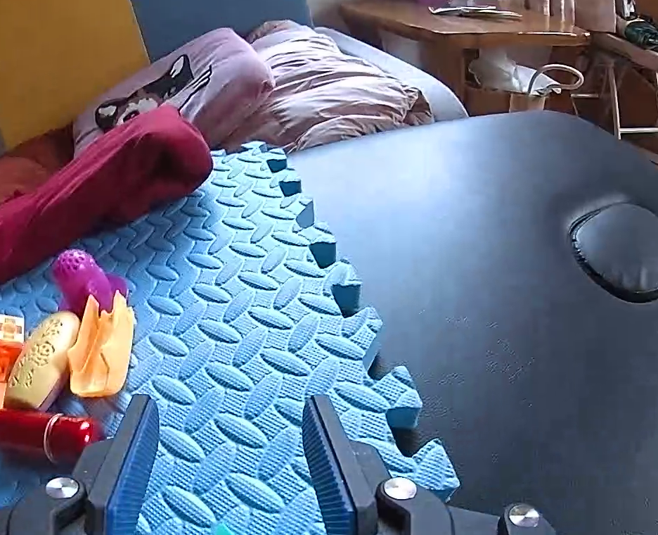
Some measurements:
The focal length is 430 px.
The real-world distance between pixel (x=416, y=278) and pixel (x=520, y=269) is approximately 0.084 m.
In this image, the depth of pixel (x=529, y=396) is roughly 0.222 m.
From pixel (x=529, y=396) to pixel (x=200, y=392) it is 0.186 m.
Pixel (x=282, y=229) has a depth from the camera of 0.321 m.
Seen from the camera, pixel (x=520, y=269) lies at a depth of 0.301 m.
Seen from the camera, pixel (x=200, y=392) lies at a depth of 0.216 m.
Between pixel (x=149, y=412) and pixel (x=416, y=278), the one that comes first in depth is pixel (x=149, y=412).
